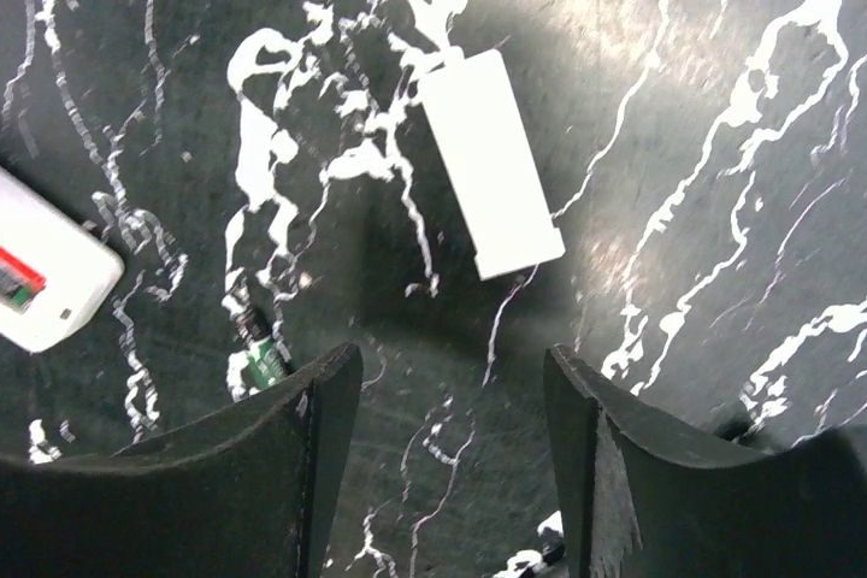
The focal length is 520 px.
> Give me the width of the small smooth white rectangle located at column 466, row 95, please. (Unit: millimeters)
25 millimeters
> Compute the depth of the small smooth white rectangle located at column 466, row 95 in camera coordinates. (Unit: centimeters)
14.7 centimeters
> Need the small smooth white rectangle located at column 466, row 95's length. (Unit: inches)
2.5 inches
